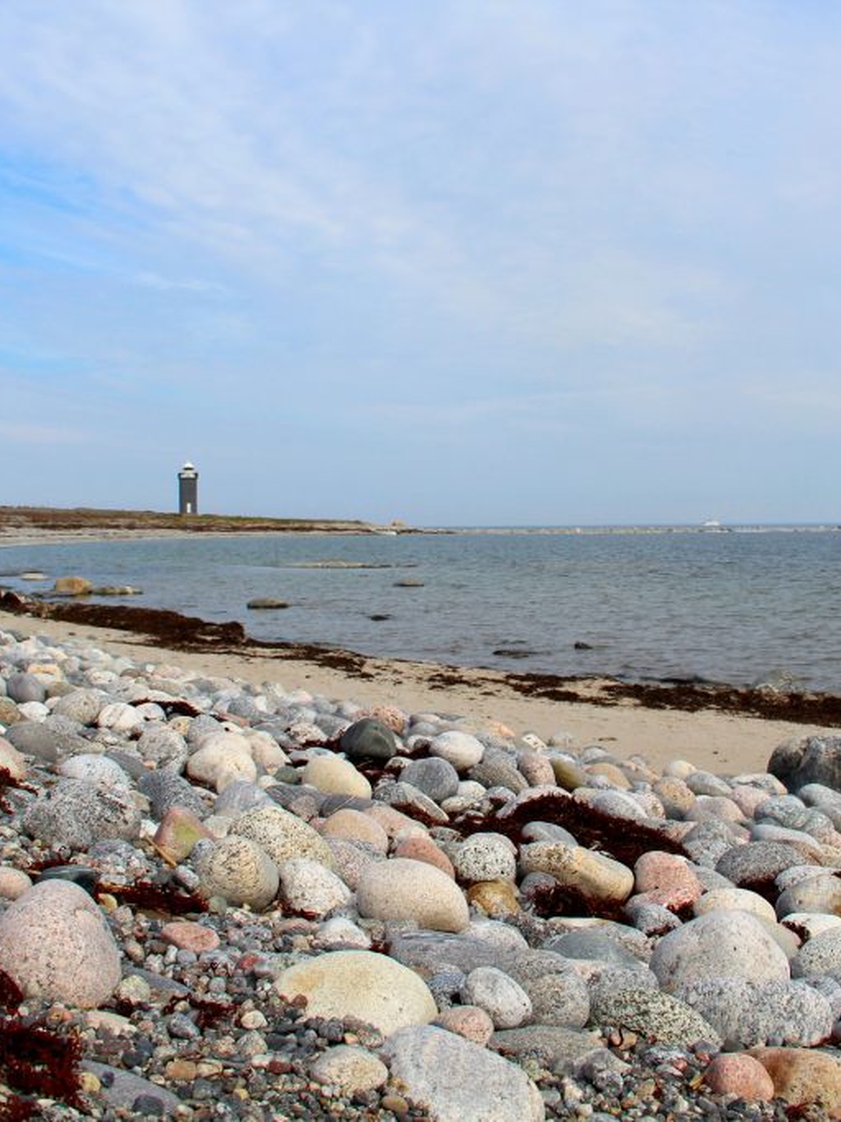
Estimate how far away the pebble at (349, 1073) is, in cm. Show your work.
Opposite edges: (313, 1061), (388, 1082)
Physical size ≈ 21.7 cm
Size in the image = √((388 − 313)² + (1082 − 1061)²) = 78 px
Focal length ≈ 1040 px
Depth = focal length × physical size / size in the image = 1040 × 21.7 / 78 = 289.3 cm
